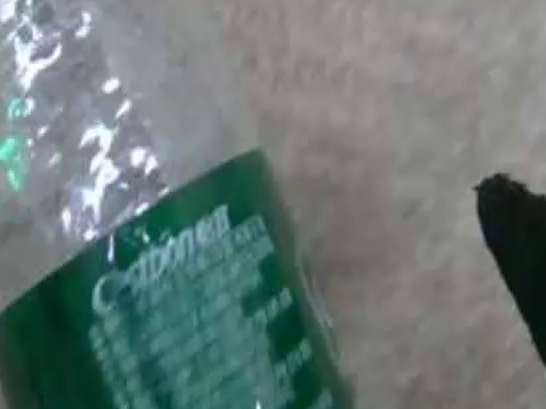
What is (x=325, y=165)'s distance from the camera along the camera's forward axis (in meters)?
0.160

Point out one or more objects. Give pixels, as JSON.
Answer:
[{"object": "clear plastic bottle", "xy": [145, 271]}]

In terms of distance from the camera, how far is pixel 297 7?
0.528 ft

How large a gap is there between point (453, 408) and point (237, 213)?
0.081m

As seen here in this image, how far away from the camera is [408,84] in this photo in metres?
0.167

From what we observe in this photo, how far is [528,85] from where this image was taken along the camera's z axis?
0.176m

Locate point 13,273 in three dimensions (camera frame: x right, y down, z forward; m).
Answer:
(-0.043, 0.009, 0.103)

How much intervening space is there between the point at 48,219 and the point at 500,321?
0.114 metres

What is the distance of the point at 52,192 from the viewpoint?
0.105 meters

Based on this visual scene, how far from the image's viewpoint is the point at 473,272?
168 millimetres

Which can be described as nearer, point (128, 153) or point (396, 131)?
point (128, 153)

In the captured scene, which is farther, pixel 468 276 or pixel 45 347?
pixel 468 276

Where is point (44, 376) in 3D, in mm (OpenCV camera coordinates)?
(-37, 21, 100)

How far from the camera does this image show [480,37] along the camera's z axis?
0.568ft

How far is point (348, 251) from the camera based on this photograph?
0.525ft

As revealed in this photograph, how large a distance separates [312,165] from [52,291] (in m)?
0.076

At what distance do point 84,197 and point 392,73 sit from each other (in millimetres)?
89

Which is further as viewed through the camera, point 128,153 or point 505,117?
point 505,117
